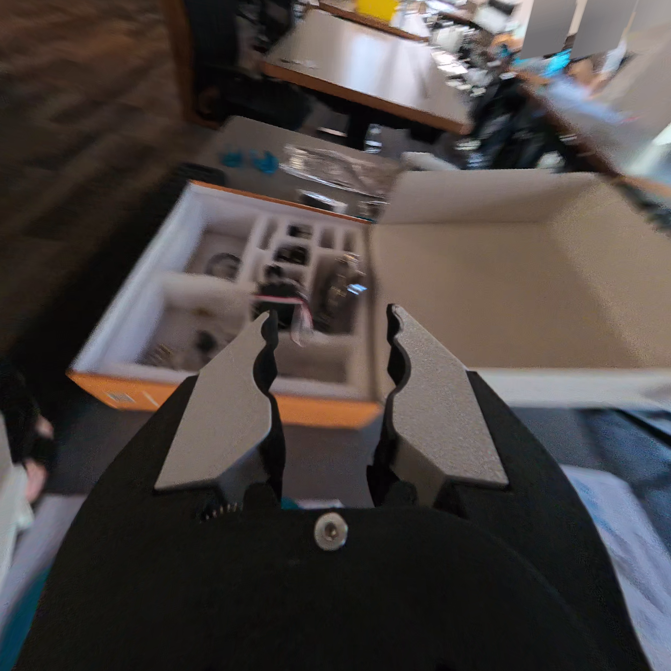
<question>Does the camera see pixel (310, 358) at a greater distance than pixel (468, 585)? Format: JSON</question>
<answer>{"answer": true}</answer>
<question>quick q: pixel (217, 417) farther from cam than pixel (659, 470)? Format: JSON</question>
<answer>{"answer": false}</answer>
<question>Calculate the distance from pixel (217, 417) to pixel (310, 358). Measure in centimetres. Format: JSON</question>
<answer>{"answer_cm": 27.7}</answer>
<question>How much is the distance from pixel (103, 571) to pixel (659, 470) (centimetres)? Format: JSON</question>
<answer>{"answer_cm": 204.6}</answer>
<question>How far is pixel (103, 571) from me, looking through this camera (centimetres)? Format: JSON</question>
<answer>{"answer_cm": 4.9}</answer>
